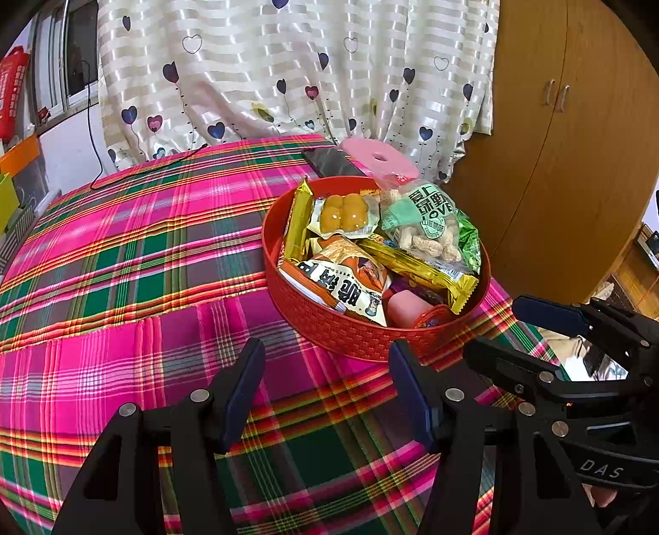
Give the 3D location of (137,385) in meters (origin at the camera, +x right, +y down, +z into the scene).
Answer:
(-0.155, 0.094, 0.151)

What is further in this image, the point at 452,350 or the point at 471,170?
the point at 471,170

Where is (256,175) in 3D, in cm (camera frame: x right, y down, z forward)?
(-12.4, -15.8, 41.7)

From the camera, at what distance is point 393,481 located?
12.7 centimetres

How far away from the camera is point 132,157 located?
1.643ft

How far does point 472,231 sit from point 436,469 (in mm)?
212

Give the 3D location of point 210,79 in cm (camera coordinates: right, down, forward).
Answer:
(-27.0, -44.0, 44.0)

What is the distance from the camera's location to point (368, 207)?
24.3cm

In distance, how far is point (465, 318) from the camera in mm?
168

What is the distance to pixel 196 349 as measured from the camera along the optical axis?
18.6 centimetres

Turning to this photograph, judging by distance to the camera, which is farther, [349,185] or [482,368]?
[349,185]

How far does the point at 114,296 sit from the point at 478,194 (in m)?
1.095

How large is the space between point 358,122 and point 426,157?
27.8 centimetres

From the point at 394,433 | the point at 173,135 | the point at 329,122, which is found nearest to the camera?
the point at 394,433

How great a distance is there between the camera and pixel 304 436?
0.149 m

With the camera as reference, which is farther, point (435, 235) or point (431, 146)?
point (431, 146)

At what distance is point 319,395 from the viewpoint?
17.2cm

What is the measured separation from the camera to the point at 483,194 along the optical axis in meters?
0.853

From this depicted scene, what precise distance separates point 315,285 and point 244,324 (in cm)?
7.9

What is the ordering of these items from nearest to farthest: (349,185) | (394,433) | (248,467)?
(248,467) < (394,433) < (349,185)

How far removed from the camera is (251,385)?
0.289ft

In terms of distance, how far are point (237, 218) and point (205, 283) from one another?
115 millimetres

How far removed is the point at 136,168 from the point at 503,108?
1.127 metres
